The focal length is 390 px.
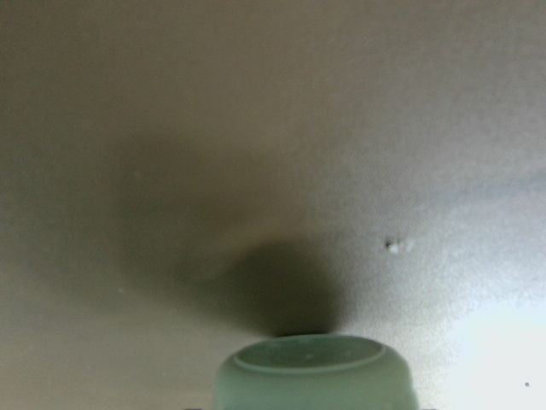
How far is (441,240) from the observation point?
0.328ft

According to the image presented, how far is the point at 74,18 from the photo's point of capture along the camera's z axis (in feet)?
0.19

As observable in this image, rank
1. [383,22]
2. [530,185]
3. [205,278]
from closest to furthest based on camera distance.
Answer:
1. [383,22]
2. [530,185]
3. [205,278]

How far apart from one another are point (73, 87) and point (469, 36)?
65 mm

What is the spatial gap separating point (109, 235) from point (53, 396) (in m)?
0.15

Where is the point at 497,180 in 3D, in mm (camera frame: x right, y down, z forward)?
(48, -5, 84)

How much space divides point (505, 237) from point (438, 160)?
3.6 centimetres

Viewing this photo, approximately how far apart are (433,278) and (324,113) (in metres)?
0.07

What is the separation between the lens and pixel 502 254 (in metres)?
0.10

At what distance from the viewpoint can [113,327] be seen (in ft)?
0.45

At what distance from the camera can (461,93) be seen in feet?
0.23

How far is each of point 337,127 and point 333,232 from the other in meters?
0.03

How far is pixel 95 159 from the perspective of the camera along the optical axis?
80 millimetres

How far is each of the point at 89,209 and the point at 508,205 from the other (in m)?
0.10

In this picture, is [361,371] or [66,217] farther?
[361,371]

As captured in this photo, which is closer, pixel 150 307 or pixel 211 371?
pixel 150 307

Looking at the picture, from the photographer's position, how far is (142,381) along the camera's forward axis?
179 mm

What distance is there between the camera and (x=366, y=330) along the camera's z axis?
13.9 centimetres

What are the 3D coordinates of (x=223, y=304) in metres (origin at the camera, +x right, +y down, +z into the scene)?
(-0.016, 0.032, 0.125)

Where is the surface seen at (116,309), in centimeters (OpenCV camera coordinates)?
(-5.1, 3.4, 12.7)

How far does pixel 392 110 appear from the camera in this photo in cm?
7.1

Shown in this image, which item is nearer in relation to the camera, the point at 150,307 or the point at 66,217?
the point at 66,217

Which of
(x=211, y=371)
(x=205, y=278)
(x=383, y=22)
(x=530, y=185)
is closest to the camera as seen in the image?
(x=383, y=22)
